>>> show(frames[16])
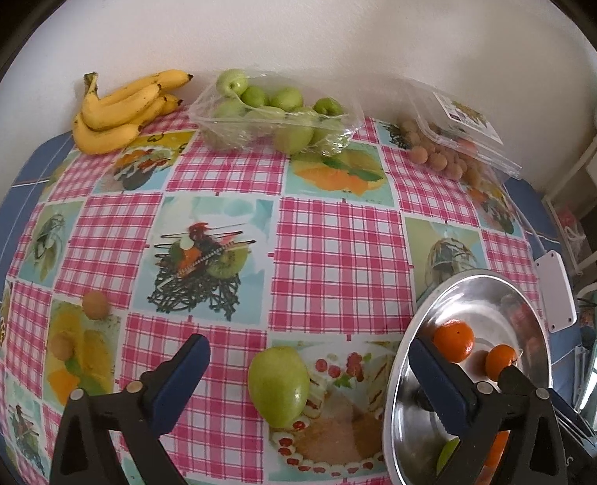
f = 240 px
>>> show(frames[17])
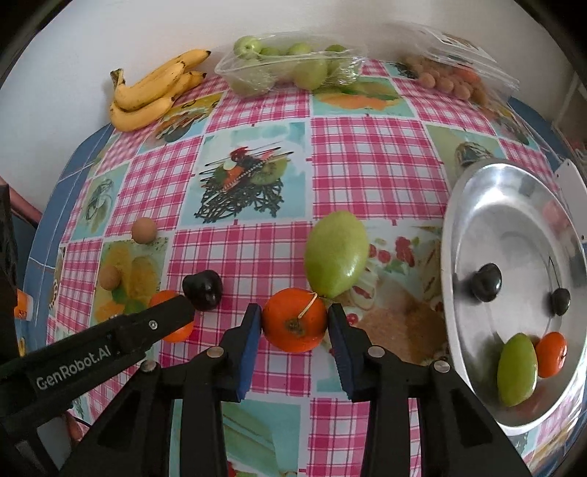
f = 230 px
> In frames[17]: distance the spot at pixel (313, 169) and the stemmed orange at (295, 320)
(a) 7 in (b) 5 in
b
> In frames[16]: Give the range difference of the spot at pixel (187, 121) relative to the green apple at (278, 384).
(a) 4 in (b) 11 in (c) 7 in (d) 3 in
c
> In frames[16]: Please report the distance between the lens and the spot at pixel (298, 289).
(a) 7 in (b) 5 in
a
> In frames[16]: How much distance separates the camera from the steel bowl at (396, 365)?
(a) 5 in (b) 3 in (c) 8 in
a
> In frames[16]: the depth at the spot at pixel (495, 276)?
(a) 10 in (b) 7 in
b
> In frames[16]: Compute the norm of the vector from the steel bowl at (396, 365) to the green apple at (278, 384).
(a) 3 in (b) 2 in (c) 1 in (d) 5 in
a
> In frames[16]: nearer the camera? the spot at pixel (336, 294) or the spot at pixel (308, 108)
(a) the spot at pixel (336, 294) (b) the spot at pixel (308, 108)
a
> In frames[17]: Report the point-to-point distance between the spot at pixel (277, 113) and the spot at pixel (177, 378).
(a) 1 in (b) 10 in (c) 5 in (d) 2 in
b
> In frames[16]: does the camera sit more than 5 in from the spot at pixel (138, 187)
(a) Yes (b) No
a
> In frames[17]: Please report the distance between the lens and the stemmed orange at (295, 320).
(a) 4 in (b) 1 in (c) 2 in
a
